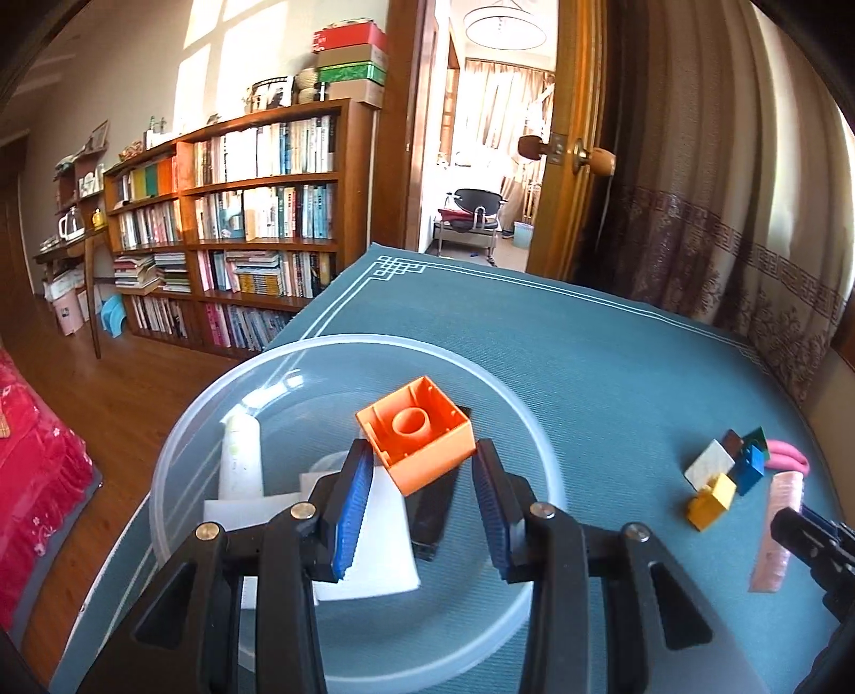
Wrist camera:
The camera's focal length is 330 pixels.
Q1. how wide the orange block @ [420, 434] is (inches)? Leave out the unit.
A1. 1.2

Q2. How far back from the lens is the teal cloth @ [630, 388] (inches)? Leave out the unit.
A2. 10.7

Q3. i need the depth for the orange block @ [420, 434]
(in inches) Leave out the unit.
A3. 4.1

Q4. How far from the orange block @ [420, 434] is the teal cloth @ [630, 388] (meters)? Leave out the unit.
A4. 0.264

